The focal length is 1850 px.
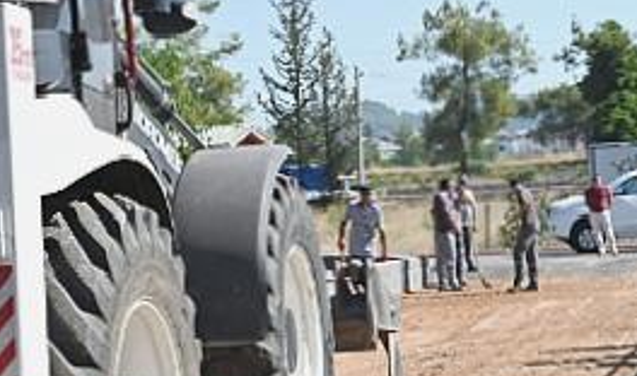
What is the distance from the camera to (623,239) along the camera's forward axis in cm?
3692

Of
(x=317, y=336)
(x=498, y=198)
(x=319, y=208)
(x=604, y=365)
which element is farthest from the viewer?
(x=498, y=198)

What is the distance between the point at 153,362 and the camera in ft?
20.0

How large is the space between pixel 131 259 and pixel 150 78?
2.70m

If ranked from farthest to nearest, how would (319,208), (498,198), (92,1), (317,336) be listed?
(498,198), (319,208), (317,336), (92,1)

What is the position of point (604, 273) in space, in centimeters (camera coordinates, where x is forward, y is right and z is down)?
(2645, 406, 122)

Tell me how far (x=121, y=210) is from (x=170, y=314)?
1.33 feet

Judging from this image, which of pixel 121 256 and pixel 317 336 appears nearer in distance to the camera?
pixel 121 256

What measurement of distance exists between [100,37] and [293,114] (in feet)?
113

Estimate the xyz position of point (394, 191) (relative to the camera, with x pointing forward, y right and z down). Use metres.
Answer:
(67.92, 2.78, 0.14)

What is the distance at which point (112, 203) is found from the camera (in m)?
5.94

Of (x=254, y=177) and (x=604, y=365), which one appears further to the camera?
(x=604, y=365)

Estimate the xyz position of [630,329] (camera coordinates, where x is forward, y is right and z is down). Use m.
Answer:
(16.50, 2.77, 1.26)

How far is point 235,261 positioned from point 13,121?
2.60 metres

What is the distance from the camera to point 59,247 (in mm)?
5468

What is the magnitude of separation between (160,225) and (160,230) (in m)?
0.16

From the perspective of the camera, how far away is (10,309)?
16.3 ft

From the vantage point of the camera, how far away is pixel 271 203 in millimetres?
7913

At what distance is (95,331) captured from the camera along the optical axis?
542 centimetres

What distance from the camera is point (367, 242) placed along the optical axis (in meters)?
23.4

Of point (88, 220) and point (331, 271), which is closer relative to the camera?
point (88, 220)

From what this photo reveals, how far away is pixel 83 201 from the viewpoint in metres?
5.88

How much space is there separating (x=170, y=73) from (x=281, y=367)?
102ft
